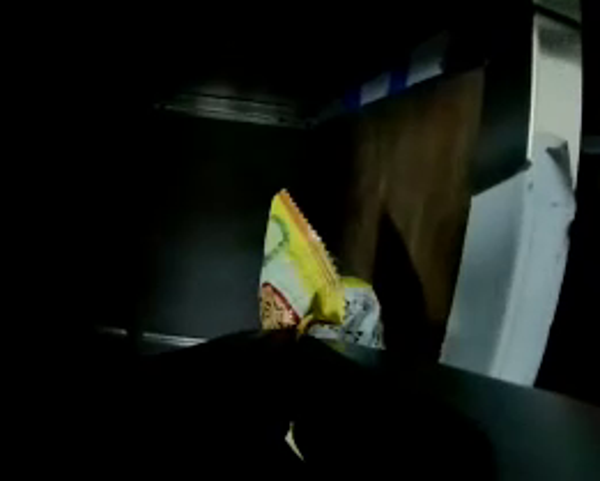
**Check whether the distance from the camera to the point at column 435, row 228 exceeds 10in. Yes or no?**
no

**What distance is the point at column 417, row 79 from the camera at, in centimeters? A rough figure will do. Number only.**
16

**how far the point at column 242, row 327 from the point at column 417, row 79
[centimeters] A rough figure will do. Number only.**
47

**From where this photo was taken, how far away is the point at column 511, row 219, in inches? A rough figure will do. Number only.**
4

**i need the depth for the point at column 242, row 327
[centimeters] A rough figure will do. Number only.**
54

